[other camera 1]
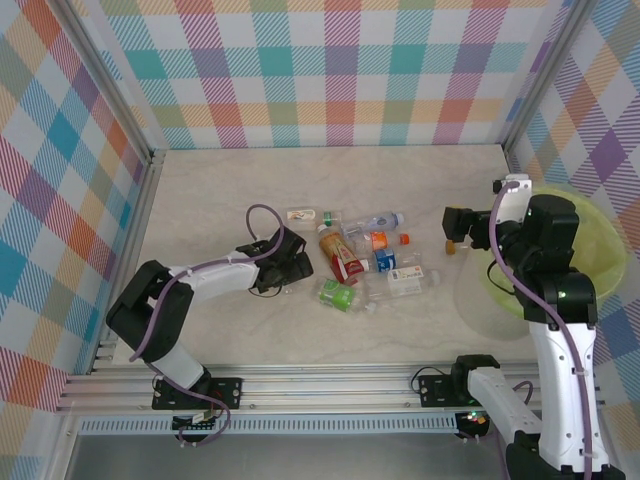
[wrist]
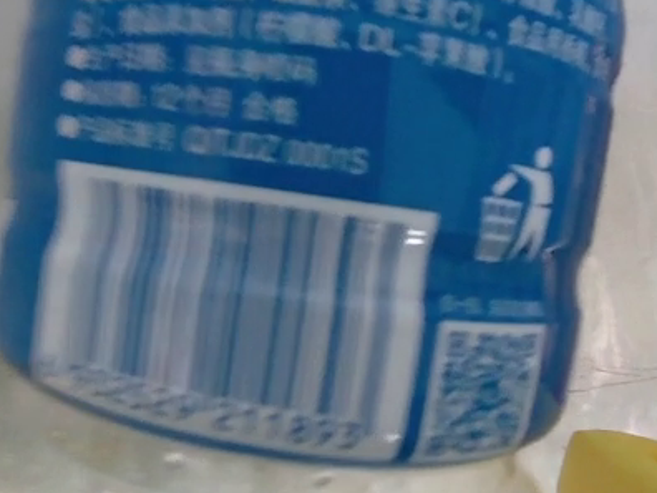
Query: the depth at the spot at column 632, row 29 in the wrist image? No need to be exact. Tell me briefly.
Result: 5 inches from the camera.
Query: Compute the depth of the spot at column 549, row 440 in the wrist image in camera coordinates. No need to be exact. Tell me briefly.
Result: It's 5 inches away.
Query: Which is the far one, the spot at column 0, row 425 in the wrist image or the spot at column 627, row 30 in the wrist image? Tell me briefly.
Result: I think the spot at column 627, row 30 in the wrist image.
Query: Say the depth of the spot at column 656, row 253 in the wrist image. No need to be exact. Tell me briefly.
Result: I'd estimate 6 inches.
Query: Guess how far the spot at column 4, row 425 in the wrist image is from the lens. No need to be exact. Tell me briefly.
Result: Roughly 4 inches.
